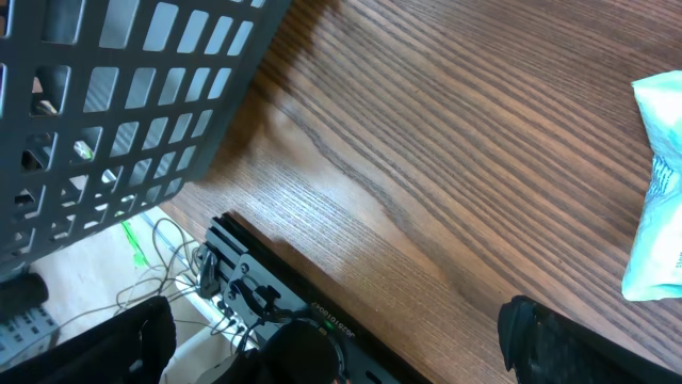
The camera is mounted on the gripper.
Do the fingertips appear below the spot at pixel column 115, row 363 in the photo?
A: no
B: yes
A
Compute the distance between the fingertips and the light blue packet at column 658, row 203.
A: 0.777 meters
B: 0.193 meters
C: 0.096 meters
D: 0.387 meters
B
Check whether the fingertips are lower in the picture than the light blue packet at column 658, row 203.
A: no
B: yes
B
